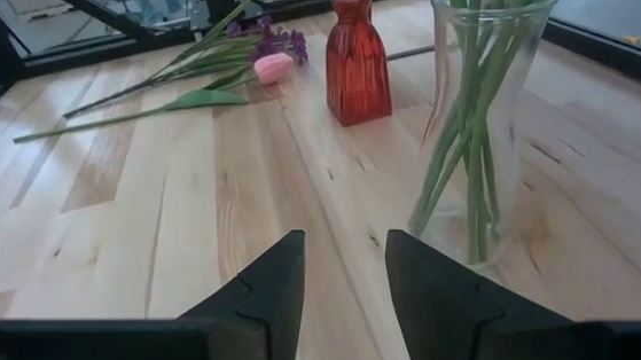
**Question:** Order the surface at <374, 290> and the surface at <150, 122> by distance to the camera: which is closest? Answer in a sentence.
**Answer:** The closer one is the surface at <374, 290>.

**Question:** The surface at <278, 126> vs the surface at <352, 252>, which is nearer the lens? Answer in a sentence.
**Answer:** The nearer one is the surface at <352, 252>.

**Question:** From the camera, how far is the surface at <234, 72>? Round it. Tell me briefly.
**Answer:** Approximately 47 cm.

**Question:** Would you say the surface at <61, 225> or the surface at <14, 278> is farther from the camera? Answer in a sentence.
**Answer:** I think the surface at <61, 225>.

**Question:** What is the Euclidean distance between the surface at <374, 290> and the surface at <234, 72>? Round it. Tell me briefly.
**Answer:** ~36 cm

